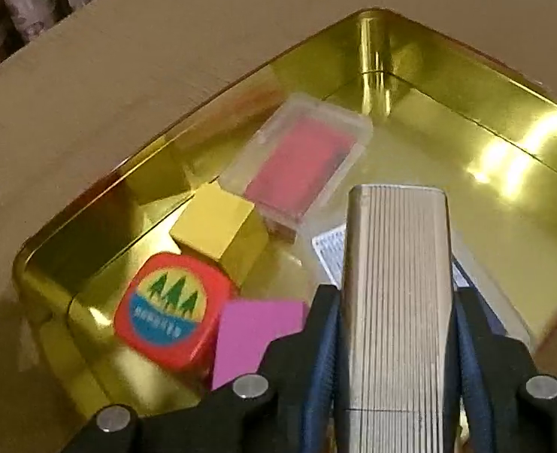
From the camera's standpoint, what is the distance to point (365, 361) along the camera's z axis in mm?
99

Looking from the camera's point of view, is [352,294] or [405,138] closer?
[352,294]

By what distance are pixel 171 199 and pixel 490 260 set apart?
0.568 feet

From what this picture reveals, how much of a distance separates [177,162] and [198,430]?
18.9cm

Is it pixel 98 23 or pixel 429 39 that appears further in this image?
pixel 98 23

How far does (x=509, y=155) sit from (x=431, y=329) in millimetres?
178

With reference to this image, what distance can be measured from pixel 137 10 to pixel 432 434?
0.482 metres

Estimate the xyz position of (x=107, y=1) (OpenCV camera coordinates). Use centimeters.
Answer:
(-21.8, -24.9, 47.5)

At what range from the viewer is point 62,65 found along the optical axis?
1.355 ft

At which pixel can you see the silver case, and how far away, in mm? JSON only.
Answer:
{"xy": [396, 302], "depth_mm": 105}

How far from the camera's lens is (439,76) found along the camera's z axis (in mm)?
249

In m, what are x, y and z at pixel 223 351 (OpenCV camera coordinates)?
(-0.022, 0.046, 0.169)

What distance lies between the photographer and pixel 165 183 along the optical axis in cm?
24.7

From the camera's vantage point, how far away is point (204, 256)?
0.210 metres

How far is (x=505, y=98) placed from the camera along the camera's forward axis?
219mm

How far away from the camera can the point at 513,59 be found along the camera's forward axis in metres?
0.292

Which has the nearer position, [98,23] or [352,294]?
[352,294]

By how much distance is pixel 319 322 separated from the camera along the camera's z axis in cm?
10.3
